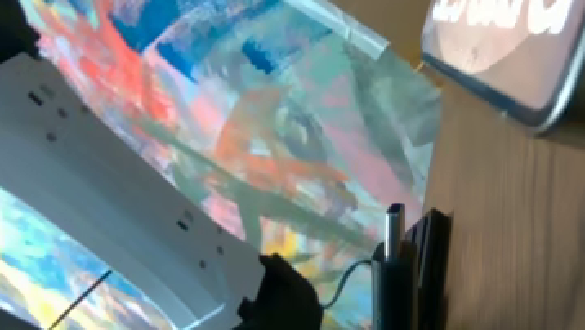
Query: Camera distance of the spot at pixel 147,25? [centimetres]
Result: It's 96.4 centimetres away.
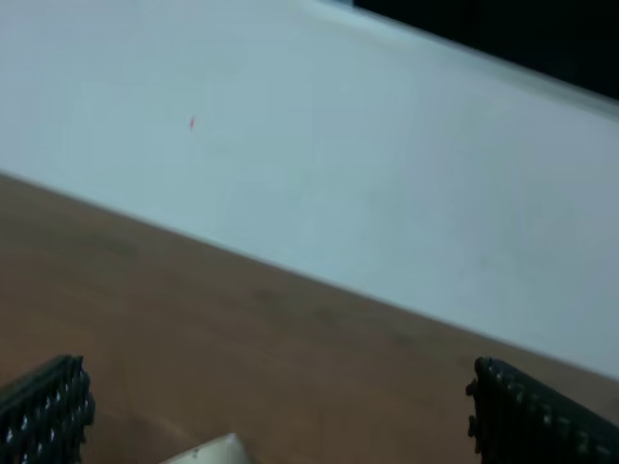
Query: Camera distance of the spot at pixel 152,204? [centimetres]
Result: It's 62.5 centimetres away.
